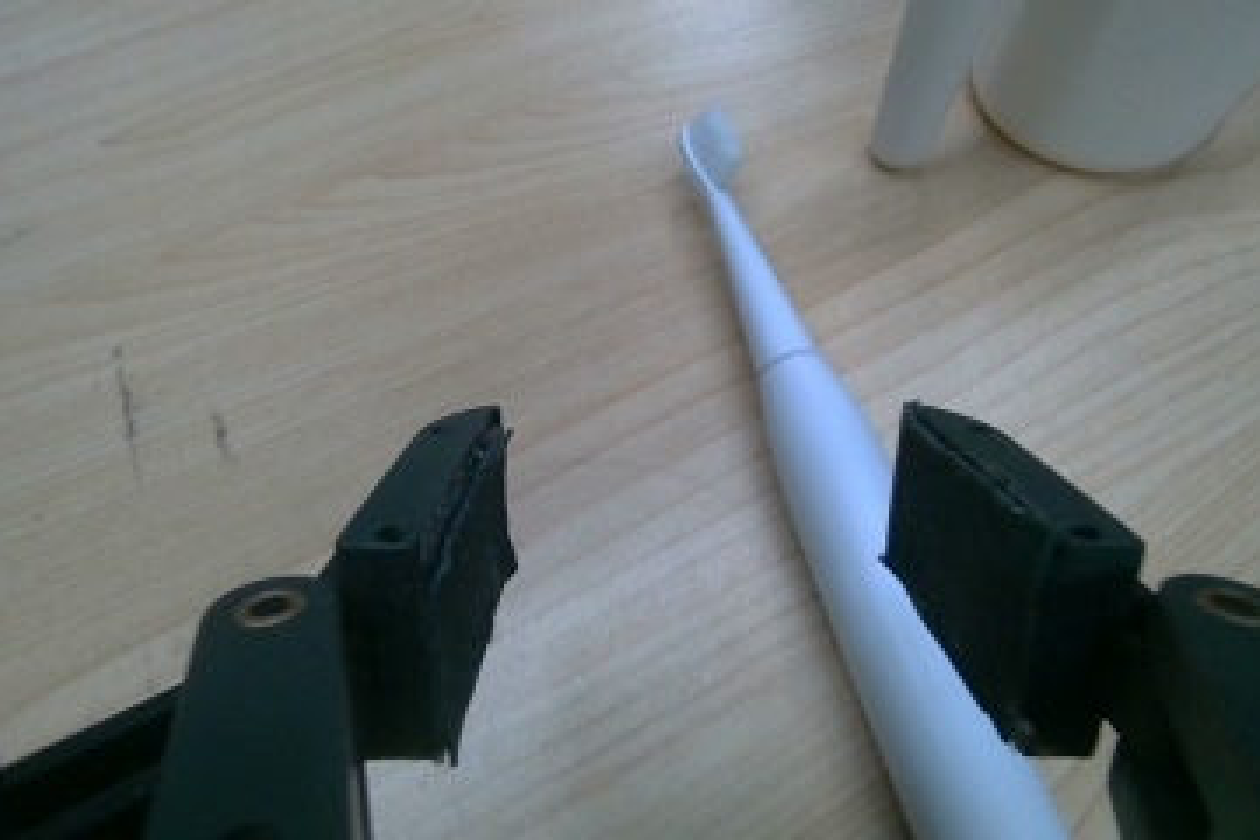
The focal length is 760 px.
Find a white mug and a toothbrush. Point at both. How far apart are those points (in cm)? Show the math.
White mug: at (1114, 78), depth ~ 19.2 cm
Toothbrush: at (971, 789), depth ~ 13.3 cm
Offset in the image plane ~ 16.5 cm
Depth offset = 19.2 - 13.3 = 5.9 cm
Total distance = sqrt(offset in the image plane**2 + depth offset**2) = sqrt(16.5**2 + 5.9**2) = 17.5 cm
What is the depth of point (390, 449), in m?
0.185
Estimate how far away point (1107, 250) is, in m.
0.207
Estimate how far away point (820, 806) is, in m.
0.149
